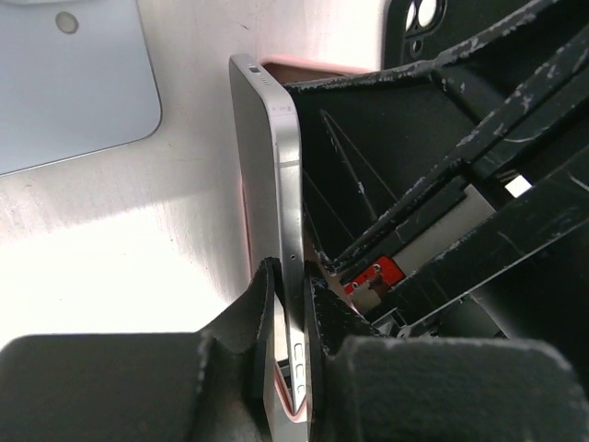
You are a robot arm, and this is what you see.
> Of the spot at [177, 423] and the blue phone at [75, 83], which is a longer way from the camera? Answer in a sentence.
The blue phone at [75, 83] is the farther one.
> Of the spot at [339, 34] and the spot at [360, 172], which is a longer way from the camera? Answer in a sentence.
The spot at [339, 34] is the farther one.
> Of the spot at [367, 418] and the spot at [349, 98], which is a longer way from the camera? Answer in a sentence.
The spot at [349, 98] is the farther one.
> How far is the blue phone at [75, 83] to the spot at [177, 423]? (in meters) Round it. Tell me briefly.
roughly 0.12 m
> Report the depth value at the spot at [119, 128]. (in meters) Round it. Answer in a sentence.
It's about 0.12 m away.
